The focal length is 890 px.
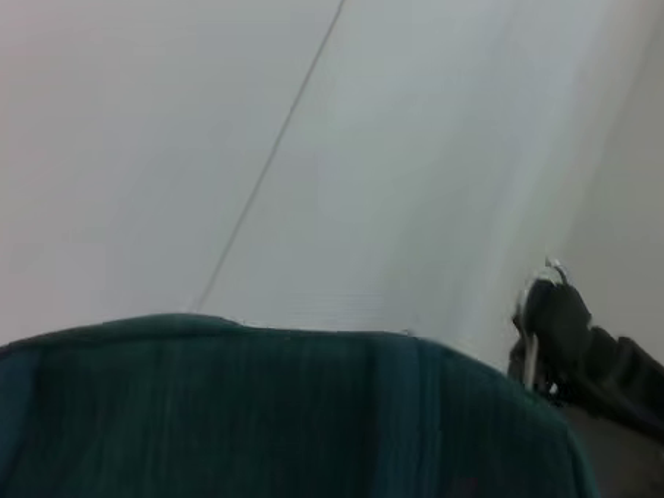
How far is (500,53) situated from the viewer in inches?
40.41

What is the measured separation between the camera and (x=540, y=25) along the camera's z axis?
1.098m

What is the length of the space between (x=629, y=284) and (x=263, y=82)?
0.998 m

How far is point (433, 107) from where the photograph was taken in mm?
931

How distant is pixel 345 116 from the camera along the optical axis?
2.602ft

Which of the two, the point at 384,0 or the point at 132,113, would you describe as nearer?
the point at 132,113

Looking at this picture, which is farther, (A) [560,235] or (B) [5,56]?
(A) [560,235]

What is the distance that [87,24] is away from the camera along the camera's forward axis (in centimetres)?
52.2

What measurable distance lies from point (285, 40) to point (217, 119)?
87 mm

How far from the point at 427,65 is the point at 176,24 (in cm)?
36.7

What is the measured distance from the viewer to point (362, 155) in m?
0.847

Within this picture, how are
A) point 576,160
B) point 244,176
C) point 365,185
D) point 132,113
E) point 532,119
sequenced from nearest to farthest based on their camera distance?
point 132,113 → point 244,176 → point 365,185 → point 532,119 → point 576,160

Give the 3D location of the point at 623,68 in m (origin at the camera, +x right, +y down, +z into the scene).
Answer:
(0.486, -0.302, 1.467)

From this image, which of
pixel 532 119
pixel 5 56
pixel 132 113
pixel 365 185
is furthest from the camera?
pixel 532 119

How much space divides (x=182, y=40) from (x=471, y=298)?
74.1 centimetres

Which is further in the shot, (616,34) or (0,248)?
(616,34)

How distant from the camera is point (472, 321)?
127.8cm

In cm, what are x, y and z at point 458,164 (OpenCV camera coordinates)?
(14.7, -9.9, 103.6)

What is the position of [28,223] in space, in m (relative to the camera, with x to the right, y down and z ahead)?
(-0.179, -0.015, 0.542)

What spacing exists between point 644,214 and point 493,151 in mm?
514

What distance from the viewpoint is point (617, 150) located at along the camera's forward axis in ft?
5.022

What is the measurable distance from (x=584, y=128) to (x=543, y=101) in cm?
23.2

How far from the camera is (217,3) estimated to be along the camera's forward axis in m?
0.603
